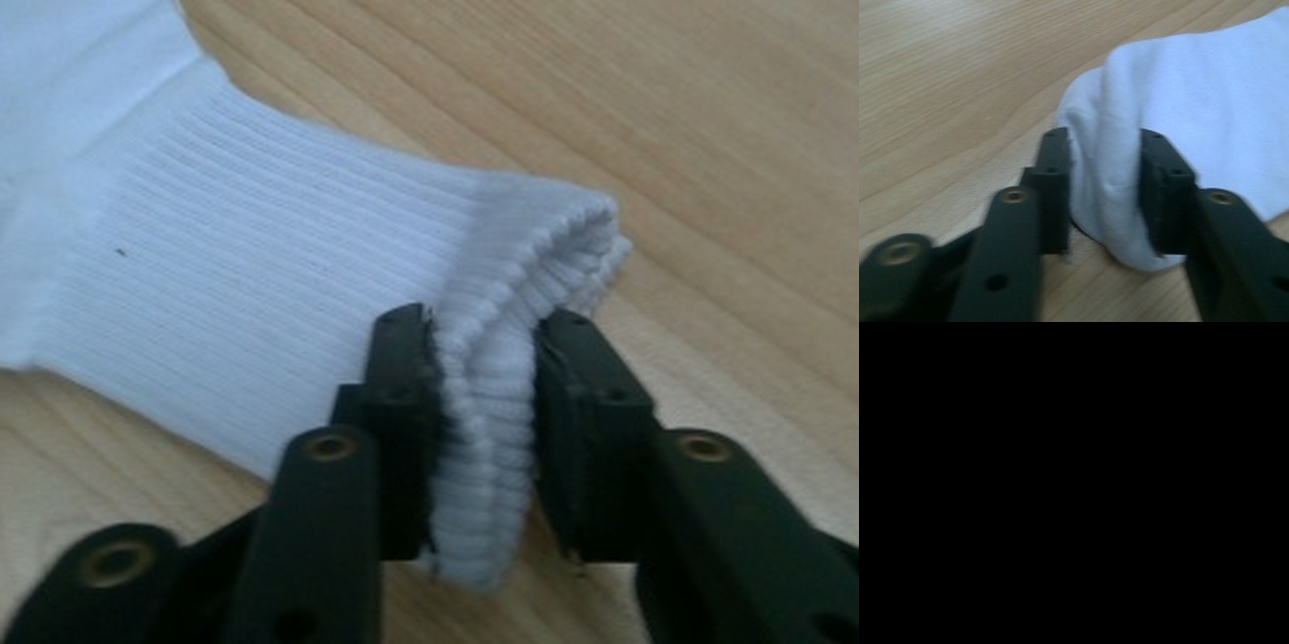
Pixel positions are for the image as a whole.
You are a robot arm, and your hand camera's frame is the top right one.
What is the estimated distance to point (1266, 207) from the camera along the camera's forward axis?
101 mm

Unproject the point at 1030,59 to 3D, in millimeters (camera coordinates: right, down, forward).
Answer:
(-20, -47, 136)

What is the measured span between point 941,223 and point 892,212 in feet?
0.059

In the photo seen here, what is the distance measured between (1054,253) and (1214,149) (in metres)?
0.071

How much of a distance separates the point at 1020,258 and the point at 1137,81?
9.0 centimetres

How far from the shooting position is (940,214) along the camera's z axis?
0.106 m

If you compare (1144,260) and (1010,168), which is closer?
(1144,260)

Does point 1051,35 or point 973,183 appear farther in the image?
point 1051,35

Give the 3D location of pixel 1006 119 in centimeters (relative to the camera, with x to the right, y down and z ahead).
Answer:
(-2.8, -1.7, 12.3)

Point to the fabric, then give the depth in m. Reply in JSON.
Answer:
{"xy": [1113, 195], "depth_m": 0.089}

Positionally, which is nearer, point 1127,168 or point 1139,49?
point 1127,168

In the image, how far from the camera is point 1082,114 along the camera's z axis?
10.6 centimetres

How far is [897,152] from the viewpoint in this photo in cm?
11.4

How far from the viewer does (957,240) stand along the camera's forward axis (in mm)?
70

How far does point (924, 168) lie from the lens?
0.367 ft

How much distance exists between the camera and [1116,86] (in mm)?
105

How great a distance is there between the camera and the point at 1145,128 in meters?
0.109

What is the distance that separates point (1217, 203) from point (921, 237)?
2.72 inches
